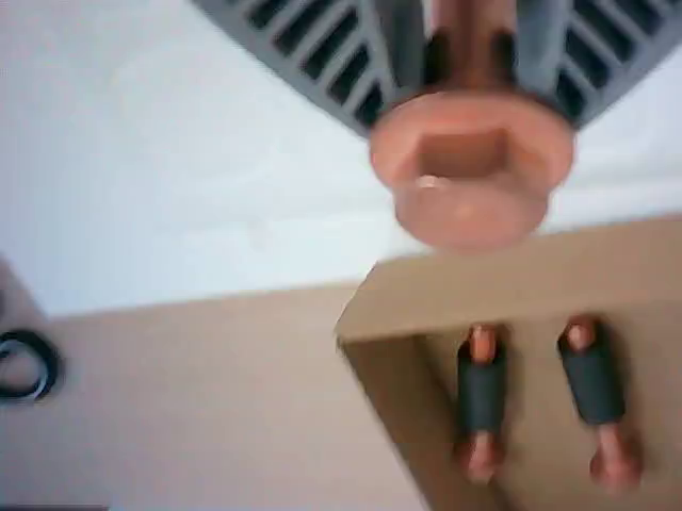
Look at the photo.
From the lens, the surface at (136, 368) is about 28.2 centimetres away.
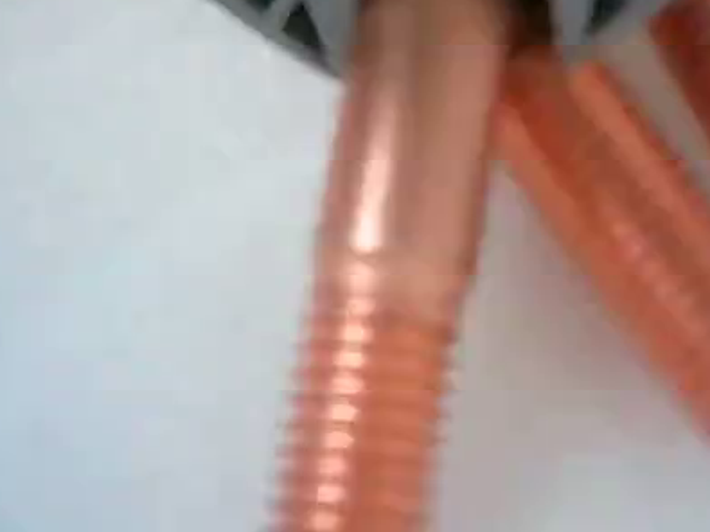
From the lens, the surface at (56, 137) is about 13.8 centimetres away.
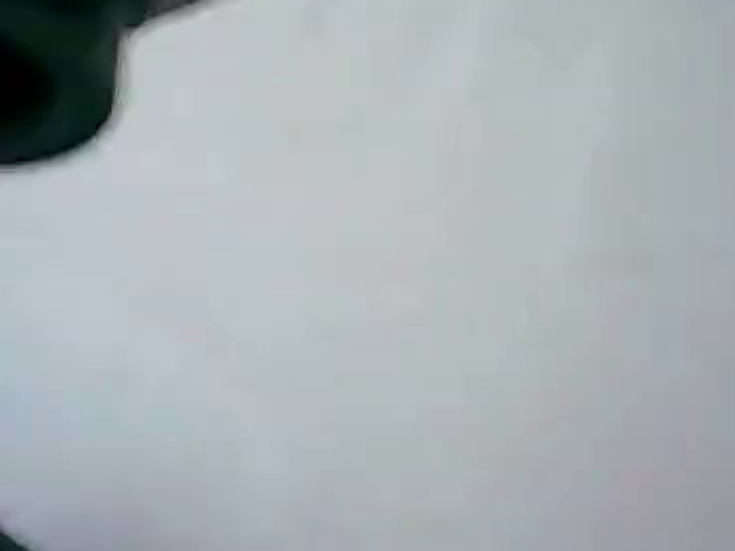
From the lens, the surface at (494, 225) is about 20.2 centimetres away.
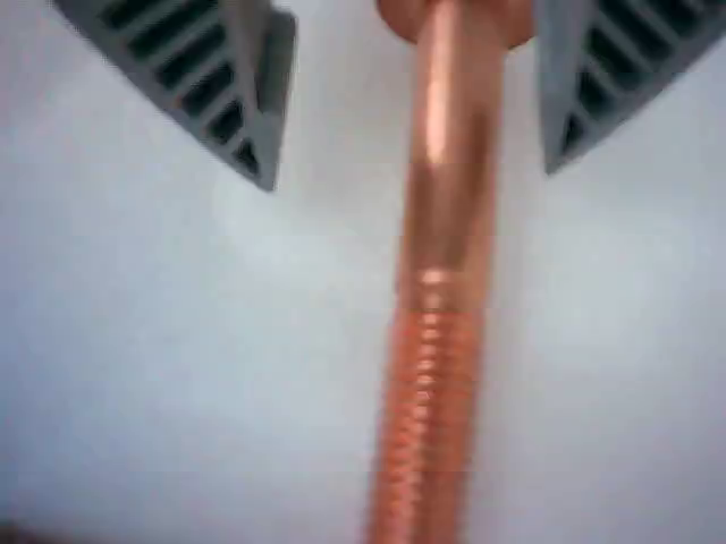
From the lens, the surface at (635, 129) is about 13.0 centimetres away.
